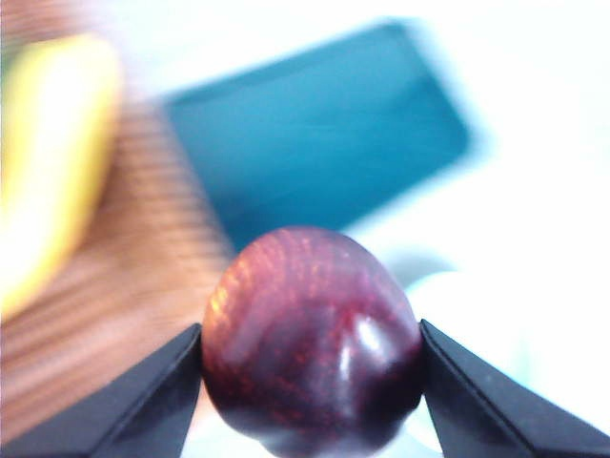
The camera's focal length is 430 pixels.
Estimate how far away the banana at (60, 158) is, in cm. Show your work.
Real size ≈ 13.9 cm
Edge pixels: (59, 268), (62, 38)
Size in the image = √((62 − 59)² + (268 − 38)²) = 230 px
Distance = focal length × real size / size in the image = 430 × 13.9 / 230 = 26.0 cm
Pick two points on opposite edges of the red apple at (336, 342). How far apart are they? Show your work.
Real size ≈ 5.4 cm
Edge pixels: (202, 342), (421, 342)
Size in the image = 421 − 202 = 219 px
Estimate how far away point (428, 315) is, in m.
0.351
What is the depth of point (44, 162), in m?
0.242
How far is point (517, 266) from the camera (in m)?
0.386
